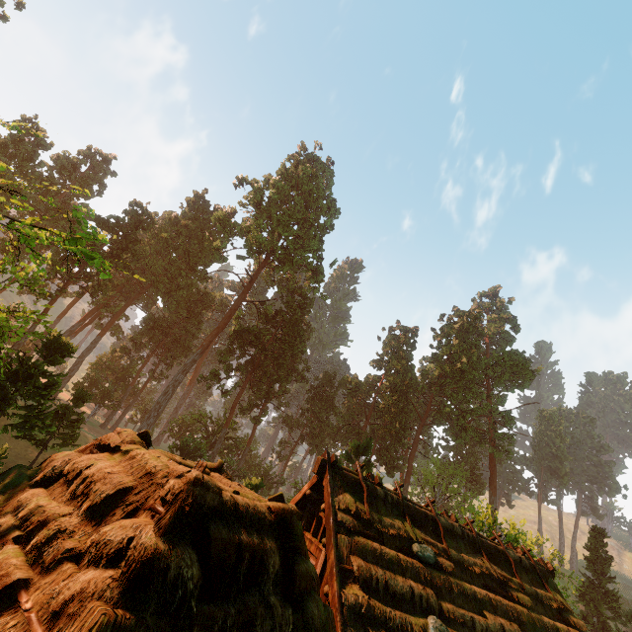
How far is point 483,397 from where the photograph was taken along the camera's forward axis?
50.8 m

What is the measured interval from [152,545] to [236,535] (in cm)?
144

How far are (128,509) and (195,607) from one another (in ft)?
5.41

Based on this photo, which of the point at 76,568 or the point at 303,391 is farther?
the point at 303,391

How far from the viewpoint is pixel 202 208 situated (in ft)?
172

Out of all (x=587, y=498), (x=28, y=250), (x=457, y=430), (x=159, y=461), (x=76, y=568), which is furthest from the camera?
(x=587, y=498)

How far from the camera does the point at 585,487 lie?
72.2 meters

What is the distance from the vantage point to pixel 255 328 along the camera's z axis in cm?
4150

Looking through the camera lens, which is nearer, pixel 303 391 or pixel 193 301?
pixel 193 301

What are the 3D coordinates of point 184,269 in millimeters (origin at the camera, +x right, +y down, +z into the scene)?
(-20494, -7292, 49125)

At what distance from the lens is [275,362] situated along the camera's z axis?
1785 inches

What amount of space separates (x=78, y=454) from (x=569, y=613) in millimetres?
18794

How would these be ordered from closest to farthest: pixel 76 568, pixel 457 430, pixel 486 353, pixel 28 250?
pixel 76 568 → pixel 28 250 → pixel 457 430 → pixel 486 353

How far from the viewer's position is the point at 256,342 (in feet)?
137

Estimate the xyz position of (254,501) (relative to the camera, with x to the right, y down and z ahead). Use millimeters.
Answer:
(-1170, 3509, 5988)

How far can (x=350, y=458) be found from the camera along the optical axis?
2748 cm

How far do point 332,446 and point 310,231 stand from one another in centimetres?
3777

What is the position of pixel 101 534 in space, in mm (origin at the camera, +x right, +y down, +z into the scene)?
(-2751, 2801, 4047)

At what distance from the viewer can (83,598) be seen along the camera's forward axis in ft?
11.0

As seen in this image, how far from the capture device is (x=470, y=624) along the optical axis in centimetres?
951

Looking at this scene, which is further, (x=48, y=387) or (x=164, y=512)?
(x=48, y=387)

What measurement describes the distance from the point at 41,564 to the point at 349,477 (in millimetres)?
9163

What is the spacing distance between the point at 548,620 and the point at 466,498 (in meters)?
36.9
